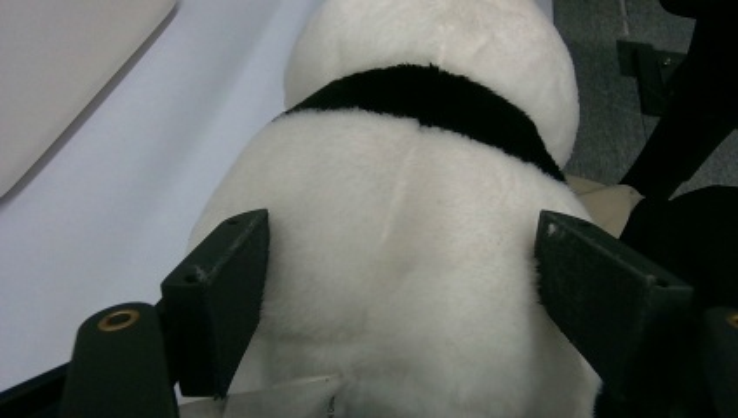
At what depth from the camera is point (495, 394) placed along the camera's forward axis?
84 millimetres

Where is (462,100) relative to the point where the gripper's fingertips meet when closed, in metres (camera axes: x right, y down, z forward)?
(0.019, -0.041, 0.003)

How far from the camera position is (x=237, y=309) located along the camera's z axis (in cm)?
7.9

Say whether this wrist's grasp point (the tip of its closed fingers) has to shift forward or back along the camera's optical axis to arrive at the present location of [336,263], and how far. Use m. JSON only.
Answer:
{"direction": "back", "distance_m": 0.021}

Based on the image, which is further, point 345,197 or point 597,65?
point 597,65

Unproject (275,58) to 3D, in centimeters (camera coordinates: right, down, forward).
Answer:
(-7.3, -11.7, 29.3)

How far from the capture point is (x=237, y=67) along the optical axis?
0.947ft

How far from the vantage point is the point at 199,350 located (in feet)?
0.222

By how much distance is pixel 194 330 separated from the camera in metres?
0.067

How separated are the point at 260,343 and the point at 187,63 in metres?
0.269

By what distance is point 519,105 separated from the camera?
130mm

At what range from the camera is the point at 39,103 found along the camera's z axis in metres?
0.230

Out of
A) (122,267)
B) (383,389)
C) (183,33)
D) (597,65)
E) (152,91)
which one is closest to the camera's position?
(383,389)

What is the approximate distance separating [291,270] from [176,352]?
33 mm

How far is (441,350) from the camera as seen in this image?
0.278 feet

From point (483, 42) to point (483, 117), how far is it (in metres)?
0.042

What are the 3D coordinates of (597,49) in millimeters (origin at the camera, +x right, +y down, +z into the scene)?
(773, -540, 1268)

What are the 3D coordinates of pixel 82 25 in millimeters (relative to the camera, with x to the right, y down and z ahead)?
(-184, -118, 240)

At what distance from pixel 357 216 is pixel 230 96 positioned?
8.74 inches

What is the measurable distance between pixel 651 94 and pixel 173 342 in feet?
4.838

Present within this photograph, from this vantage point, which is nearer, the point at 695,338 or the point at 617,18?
the point at 695,338

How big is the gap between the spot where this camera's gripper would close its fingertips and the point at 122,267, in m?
0.182

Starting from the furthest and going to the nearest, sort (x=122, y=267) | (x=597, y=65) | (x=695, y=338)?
(x=597, y=65), (x=122, y=267), (x=695, y=338)

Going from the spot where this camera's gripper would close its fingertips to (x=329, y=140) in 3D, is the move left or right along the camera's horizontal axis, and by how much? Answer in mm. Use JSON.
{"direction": "left", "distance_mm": 20}

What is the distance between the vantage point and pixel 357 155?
0.330 feet

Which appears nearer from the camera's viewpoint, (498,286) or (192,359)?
(192,359)
